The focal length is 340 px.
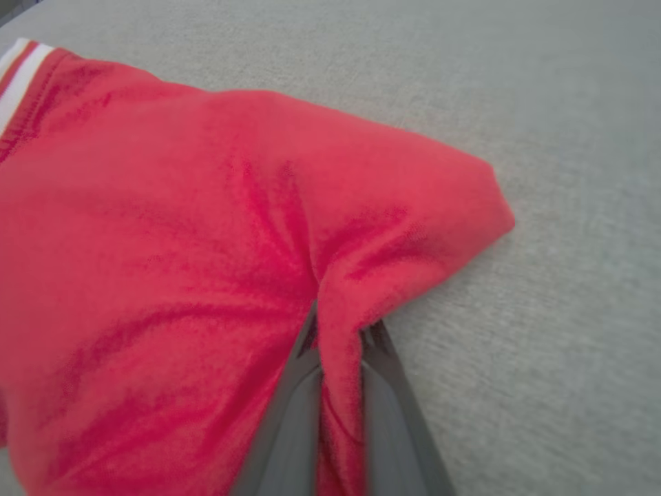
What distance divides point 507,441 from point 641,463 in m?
0.029

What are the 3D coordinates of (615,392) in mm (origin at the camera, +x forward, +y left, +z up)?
(78, -70, -35)

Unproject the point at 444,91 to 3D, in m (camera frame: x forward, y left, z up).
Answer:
(0.153, -0.050, 0.068)

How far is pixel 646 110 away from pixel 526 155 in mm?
50

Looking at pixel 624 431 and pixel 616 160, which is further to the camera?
pixel 616 160

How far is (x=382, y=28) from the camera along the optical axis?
0.656 feet

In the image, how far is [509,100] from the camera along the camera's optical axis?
0.461 ft

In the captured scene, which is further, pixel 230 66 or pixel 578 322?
pixel 230 66

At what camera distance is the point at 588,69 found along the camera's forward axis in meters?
0.142

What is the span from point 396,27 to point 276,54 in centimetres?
7.1

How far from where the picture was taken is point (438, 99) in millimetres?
151

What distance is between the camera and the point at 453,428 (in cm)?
8.3

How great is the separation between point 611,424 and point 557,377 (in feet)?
0.050

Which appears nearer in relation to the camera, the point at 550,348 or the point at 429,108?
the point at 550,348

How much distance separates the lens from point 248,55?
215mm

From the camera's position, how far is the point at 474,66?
159 mm

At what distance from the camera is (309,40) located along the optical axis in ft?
0.689
